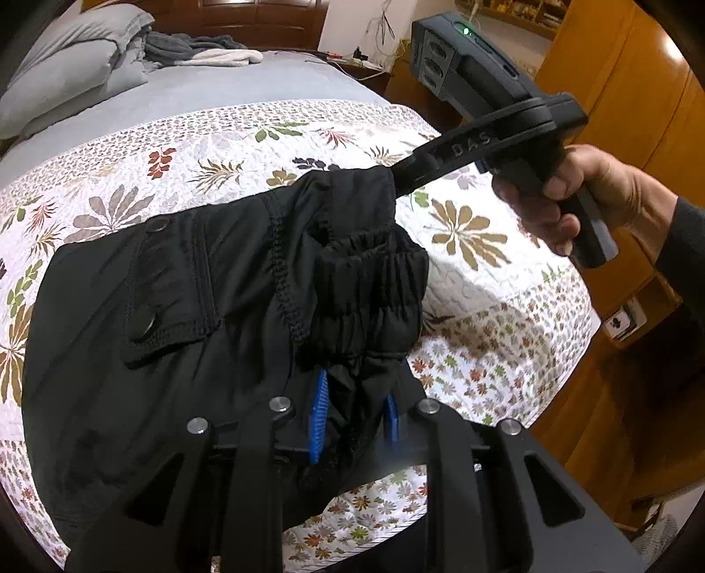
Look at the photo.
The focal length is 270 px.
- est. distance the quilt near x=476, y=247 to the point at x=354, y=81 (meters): 1.017
